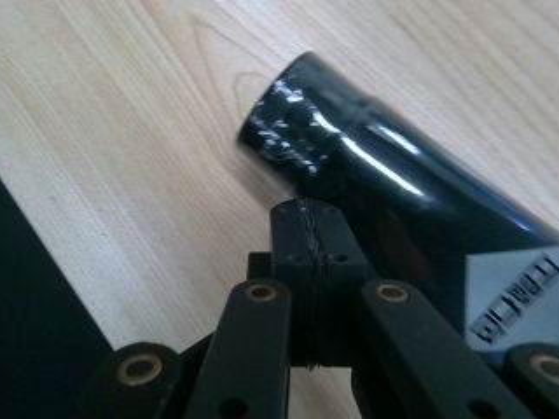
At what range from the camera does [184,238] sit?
0.461 feet

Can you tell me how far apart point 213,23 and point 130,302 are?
11.2cm

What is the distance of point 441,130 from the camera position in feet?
0.443

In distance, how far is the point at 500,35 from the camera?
0.136 m

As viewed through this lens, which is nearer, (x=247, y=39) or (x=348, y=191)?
(x=348, y=191)

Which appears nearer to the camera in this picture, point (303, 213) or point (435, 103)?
point (303, 213)

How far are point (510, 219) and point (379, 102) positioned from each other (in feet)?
0.152

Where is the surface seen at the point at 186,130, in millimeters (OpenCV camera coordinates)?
(-36, -30, 144)

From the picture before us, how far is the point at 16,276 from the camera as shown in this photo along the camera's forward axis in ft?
0.477

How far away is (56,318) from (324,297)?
117 millimetres

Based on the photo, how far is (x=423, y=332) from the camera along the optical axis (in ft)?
0.200

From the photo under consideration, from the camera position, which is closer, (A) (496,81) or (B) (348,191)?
(B) (348,191)

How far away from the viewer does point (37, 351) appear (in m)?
0.142

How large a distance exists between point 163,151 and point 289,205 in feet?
0.215

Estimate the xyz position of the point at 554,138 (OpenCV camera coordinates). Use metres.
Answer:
(0.094, -0.024, 0.131)

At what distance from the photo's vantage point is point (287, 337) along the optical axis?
0.193 feet

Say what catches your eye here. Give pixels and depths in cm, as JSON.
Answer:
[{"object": "glossy black cylinder", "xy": [388, 210], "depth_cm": 11.3}]

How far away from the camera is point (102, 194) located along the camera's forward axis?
145 mm
